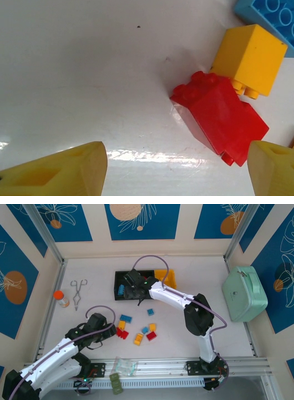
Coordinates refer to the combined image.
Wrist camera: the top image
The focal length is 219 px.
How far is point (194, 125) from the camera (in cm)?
13.8
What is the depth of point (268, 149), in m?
0.080
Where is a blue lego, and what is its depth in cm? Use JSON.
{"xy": [276, 13], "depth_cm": 15.8}
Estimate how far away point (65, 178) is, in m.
0.064
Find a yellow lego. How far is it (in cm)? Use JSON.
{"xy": [249, 58], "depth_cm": 13.8}
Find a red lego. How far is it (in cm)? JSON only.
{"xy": [220, 117], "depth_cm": 13.3}
